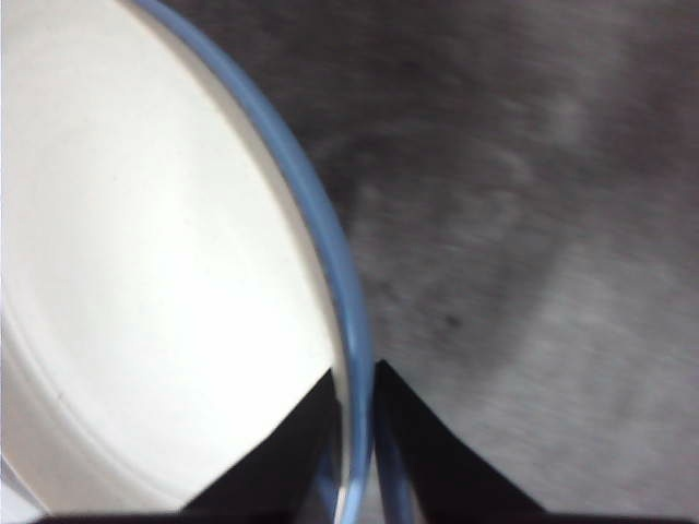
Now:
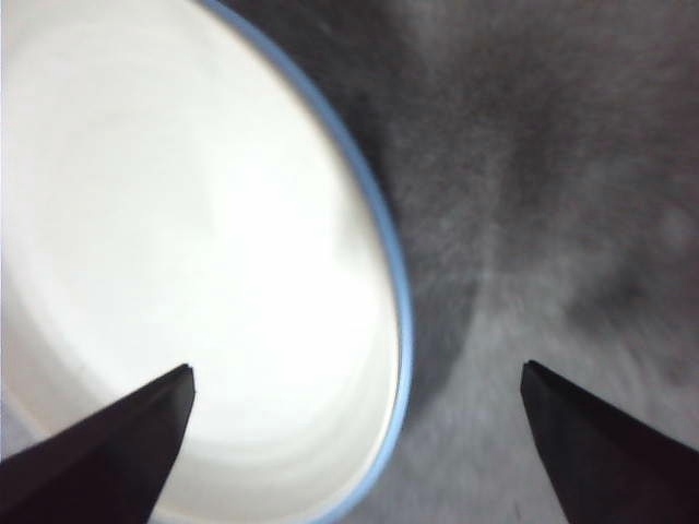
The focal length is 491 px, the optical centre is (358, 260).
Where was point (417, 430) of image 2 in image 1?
hidden
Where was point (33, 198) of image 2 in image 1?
out of view
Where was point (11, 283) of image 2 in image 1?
out of view
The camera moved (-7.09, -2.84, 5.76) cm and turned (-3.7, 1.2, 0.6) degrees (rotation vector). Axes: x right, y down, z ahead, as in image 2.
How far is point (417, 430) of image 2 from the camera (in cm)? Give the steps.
Same point in image 1: hidden, so can't triangulate
Depth by eye ≈ 16.9 cm
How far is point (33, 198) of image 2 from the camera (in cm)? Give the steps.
Same point in image 1: out of view, so can't triangulate
Depth by eye ≈ 20.4 cm
